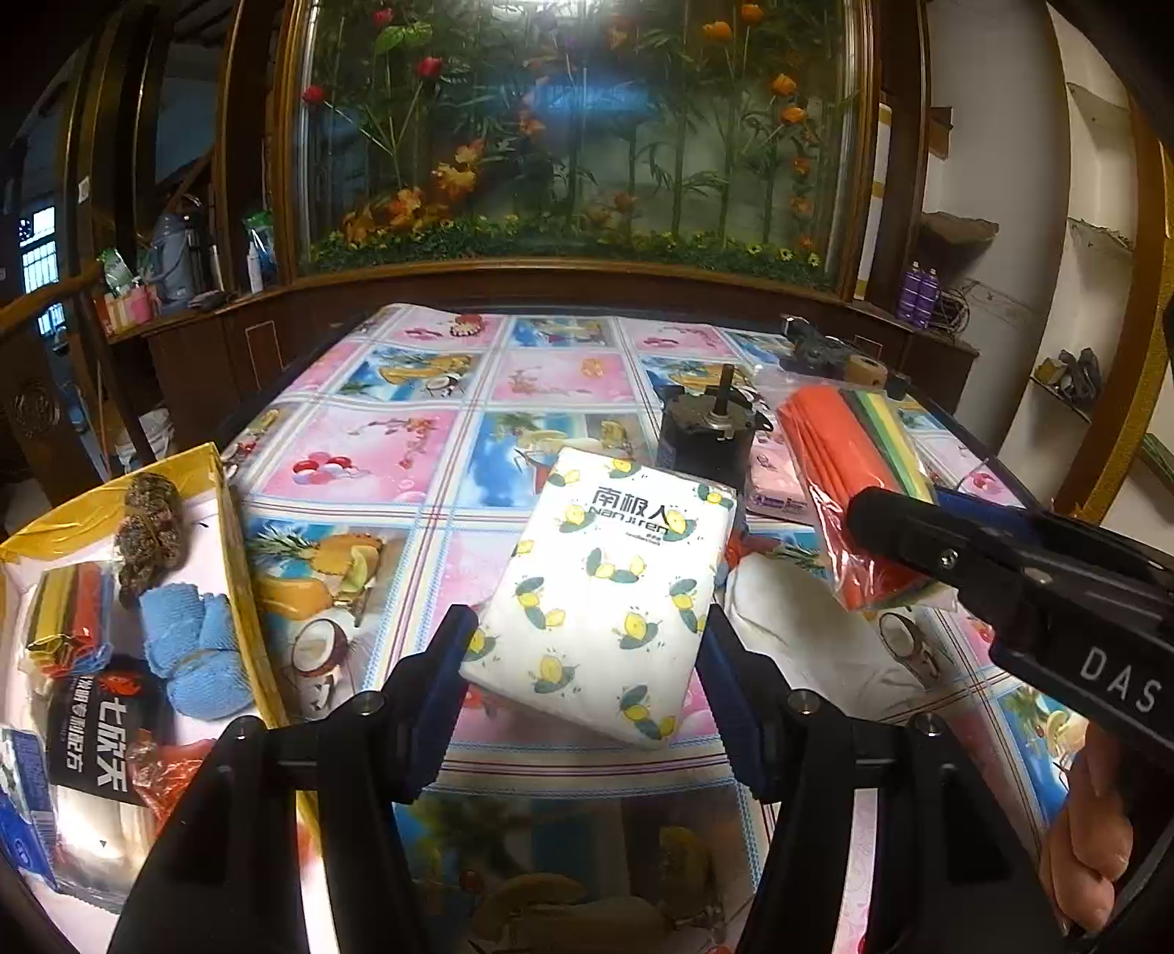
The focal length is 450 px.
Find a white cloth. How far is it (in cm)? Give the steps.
Pixel: (593, 621)
Edge pixels: (512, 556), (703, 624)
Apparent span = √((703 - 512)² + (624 - 556)²) = 203 px
Physical span ≈ 5.0 cm
Distance = focal length × physical span / apparent span = 450 × 5.0 / 203 = 11.1 cm
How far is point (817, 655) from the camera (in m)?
0.183
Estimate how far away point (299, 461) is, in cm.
29.2
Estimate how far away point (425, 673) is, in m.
0.085
